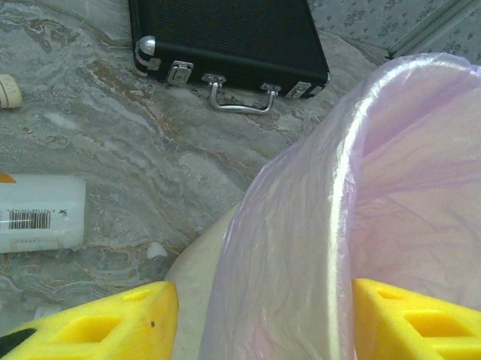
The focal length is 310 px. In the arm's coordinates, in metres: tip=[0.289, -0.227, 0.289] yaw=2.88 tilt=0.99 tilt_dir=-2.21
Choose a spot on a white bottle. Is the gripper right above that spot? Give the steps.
White bottle: at (43, 207)
Where the gripper would land: (261, 297)
Error right in the picture ~ -0.089 m
Error up in the picture ~ 0.080 m
Picture right, in the arm's axes = (cos(yaw), sin(yaw)) = (cos(2.88), sin(2.88)) = (-0.966, 0.259)
Picture up, in the arm's axes = (-sin(yaw), cos(yaw)) = (-0.259, -0.966)
Move = error right * picture right + error up * picture up = -0.089 * (-0.966, 0.259) + 0.080 * (-0.259, -0.966) = (0.065, -0.100) m
Goal = tip + move = (0.289, -0.227) + (0.065, -0.100) = (0.354, -0.327) m
Distance to move = sqrt(0.065**2 + (-0.100)**2) = 0.119 m
Lined up (within 0.02 m)? 0.119 >= 0.02, so no
